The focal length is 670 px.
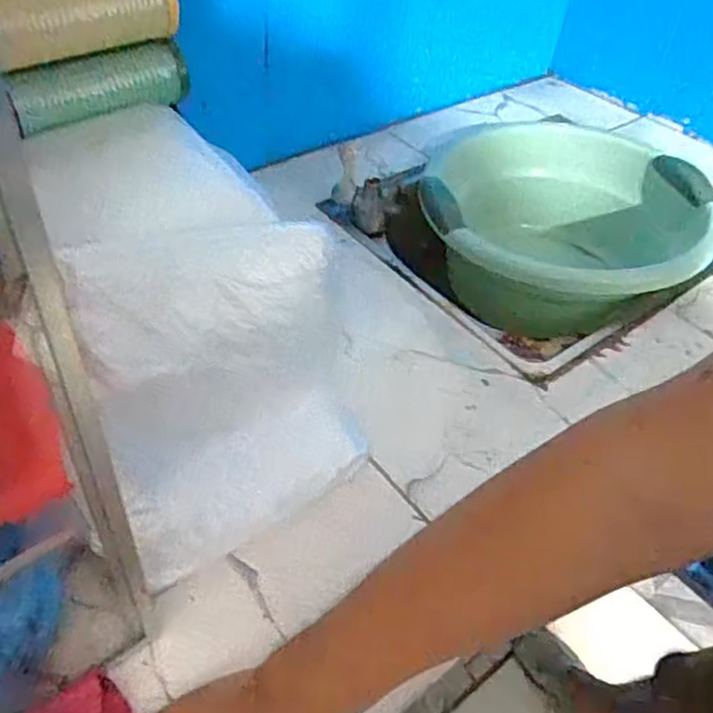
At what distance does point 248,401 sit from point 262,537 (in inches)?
4.09

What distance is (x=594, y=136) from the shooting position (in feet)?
3.187

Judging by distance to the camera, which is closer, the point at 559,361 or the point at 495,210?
the point at 559,361

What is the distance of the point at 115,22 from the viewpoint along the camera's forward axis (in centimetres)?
58.4

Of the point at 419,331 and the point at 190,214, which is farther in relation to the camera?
the point at 419,331

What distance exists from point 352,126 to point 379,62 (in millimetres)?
177

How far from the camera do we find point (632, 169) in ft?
3.098

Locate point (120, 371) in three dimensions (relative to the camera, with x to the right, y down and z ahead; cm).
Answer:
(-16.2, 1.0, 44.9)

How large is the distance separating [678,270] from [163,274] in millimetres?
580

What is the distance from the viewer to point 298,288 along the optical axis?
52.6 centimetres

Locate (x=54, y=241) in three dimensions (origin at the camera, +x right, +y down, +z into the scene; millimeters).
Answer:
(-203, -77, 434)

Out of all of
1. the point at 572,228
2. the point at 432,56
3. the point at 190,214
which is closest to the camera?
the point at 190,214

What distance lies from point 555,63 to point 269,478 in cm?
99.1

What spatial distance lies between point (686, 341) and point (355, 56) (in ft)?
2.373

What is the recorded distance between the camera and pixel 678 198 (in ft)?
2.857

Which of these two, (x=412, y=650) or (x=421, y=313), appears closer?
(x=412, y=650)

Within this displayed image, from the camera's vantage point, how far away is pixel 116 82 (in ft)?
2.012

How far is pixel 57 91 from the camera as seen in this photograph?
23.14 inches

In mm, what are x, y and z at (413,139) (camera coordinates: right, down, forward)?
(84, -324, 991)

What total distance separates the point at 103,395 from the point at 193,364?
6.5 centimetres

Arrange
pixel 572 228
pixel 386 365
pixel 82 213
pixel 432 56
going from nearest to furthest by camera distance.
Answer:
pixel 82 213 < pixel 386 365 < pixel 572 228 < pixel 432 56

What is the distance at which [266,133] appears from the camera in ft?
4.181

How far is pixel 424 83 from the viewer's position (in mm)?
1186
